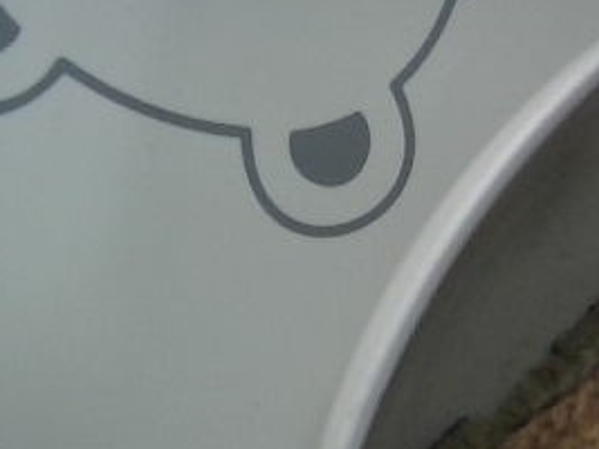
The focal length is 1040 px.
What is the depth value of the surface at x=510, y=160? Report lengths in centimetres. Around 16.2 cm.
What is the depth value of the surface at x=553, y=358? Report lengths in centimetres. Around 18.7 cm.
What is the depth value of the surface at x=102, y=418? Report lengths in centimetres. Around 19.0 cm.
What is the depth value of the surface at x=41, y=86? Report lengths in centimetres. Around 18.1 cm.
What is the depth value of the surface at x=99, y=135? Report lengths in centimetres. Around 18.6 cm.
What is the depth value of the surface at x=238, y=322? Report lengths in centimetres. Around 20.0 cm.
